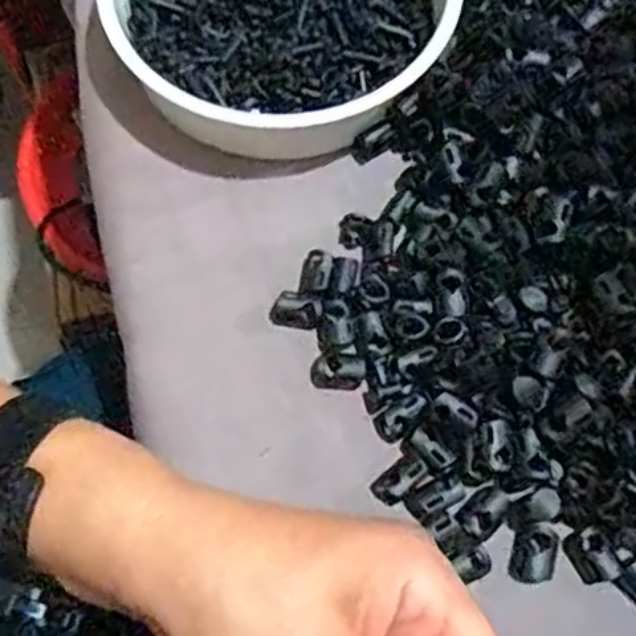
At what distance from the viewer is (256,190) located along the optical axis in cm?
37.3

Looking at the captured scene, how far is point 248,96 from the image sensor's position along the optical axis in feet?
1.215

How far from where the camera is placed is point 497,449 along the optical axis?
31.9 cm

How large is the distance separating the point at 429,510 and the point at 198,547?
0.362 ft

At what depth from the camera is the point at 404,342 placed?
340mm

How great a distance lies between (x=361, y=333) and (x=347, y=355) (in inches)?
0.43

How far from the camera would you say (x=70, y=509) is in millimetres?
249

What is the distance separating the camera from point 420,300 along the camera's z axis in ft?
1.119

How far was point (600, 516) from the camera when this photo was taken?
317 mm

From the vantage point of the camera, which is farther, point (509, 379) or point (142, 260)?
point (142, 260)

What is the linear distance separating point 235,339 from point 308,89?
0.120 metres

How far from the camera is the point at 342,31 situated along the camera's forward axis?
0.377 meters

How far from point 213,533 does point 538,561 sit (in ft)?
0.453

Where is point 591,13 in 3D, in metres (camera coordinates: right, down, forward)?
(0.123, -0.137, 0.364)

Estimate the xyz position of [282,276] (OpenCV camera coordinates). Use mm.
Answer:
(-16, -19, 359)

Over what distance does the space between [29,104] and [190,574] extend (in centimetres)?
62.8

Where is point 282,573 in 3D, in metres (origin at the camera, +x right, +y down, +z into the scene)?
(-0.010, 0.072, 0.235)

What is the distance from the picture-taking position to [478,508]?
1.064 feet

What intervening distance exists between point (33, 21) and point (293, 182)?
0.448 m
